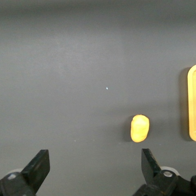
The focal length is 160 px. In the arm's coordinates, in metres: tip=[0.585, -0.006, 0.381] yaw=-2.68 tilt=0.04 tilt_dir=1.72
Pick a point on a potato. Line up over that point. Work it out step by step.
Potato: pixel (139, 128)
Where the gripper would land: (104, 103)
Error right in the picture ≈ 0.115 m
Error up in the picture ≈ -0.075 m
Picture right, in the arm's axes = (cos(yaw), sin(yaw)) = (cos(-2.68), sin(-2.68)) = (-0.895, -0.445)
Picture up, in the arm's axes = (-sin(yaw), cos(yaw)) = (0.445, -0.895)
Move = error right * picture right + error up * picture up = 0.115 * (-0.895, -0.445) + (-0.075) * (0.445, -0.895) = (-0.136, 0.016) m
Goal = tip + move = (0.585, -0.006) + (-0.136, 0.016) = (0.449, 0.010) m
Distance to move = sqrt((-0.136)^2 + 0.016^2) = 0.137 m
Lined up before moving (within 0.02 m)? 0.137 >= 0.02, so no
